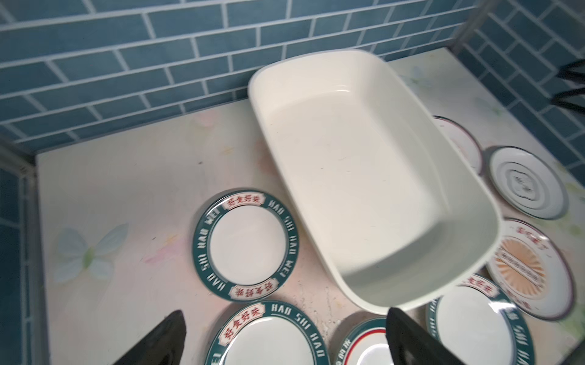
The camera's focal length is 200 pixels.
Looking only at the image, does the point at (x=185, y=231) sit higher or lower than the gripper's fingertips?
Higher
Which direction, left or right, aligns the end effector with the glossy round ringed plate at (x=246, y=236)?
Left
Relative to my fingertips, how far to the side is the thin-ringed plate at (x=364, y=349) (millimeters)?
Right 130 millimeters
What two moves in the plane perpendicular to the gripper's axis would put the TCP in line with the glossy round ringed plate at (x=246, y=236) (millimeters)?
Left 64 millimeters; down 135 millimeters
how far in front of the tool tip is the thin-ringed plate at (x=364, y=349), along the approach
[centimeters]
12.9 centimeters
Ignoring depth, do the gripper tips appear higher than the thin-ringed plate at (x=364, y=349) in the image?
Yes
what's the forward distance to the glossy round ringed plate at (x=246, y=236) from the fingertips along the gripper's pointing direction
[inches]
9.5 inches
